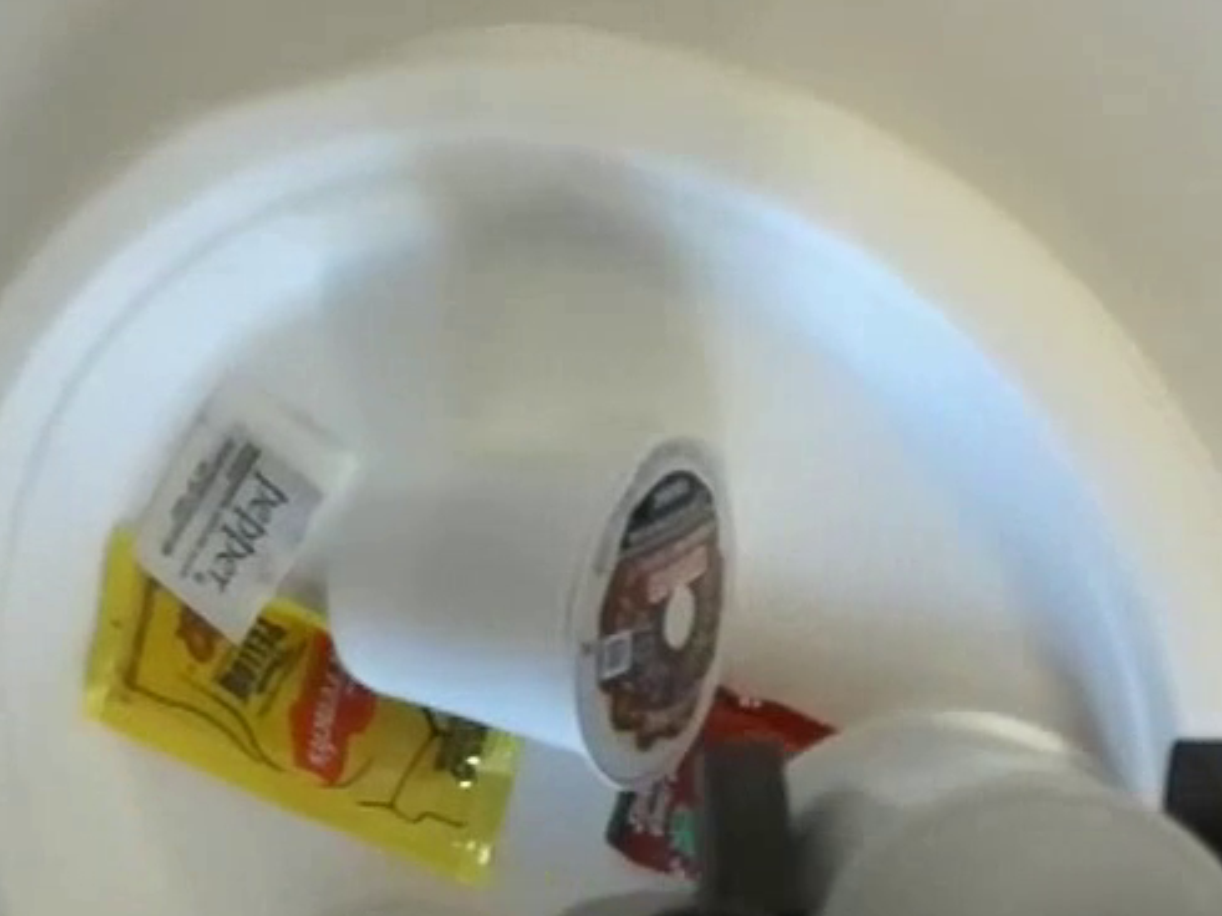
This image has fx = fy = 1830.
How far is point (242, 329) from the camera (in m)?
0.289
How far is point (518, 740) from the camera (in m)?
0.299
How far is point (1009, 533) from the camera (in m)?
0.260
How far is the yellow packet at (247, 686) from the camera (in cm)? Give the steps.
True size ≈ 7.7 cm
Edge pixels: (97, 622), (506, 799)
Apparent size = sqrt((506 - 97)^2 + (799 - 622)^2) = 446 px
Distance = focal length * true size / apparent size = 1830 * 7.7 / 446 = 31.6 cm
